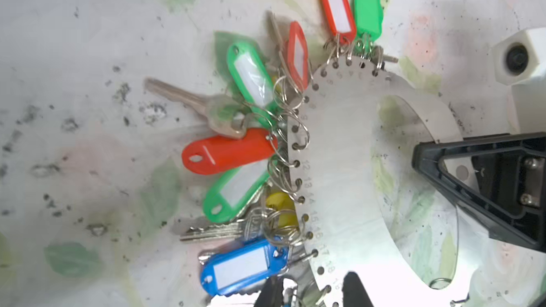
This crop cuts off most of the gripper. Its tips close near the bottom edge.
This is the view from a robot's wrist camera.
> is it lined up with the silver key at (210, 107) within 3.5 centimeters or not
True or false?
false
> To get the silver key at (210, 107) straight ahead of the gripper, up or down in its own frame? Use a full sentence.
To aim directly at the silver key at (210, 107), the end effector must shift, in its own frame, up.
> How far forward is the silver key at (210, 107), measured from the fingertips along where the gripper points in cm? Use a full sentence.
In the pointing direction, the distance still to close between the jaws and the silver key at (210, 107) is 8.1 centimeters.
